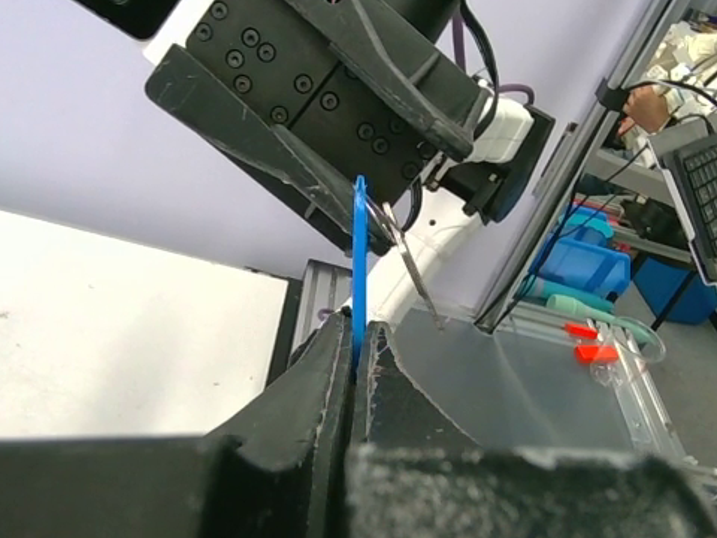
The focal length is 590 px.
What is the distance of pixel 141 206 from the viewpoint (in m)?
0.870

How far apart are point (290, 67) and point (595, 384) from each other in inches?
32.53

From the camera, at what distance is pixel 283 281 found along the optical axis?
0.876 m

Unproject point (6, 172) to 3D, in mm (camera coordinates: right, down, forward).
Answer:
(-498, -137, 841)

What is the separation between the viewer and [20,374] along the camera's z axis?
0.644 meters

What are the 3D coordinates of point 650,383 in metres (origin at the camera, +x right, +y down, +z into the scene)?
(0.472, 0.185, 0.930)

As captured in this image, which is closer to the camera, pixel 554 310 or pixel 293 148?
pixel 293 148

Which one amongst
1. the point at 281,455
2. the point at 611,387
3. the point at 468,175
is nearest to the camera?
the point at 281,455

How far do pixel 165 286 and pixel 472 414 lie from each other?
449mm

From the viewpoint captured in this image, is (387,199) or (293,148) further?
(387,199)

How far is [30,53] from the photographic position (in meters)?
0.739

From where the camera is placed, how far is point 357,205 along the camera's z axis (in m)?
0.139

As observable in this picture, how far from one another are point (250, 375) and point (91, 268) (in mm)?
266

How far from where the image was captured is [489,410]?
0.796 meters

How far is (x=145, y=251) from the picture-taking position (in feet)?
2.776

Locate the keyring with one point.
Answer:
(360,256)

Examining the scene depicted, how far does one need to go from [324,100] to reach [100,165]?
2.320ft

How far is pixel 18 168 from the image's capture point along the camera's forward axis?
83.7cm
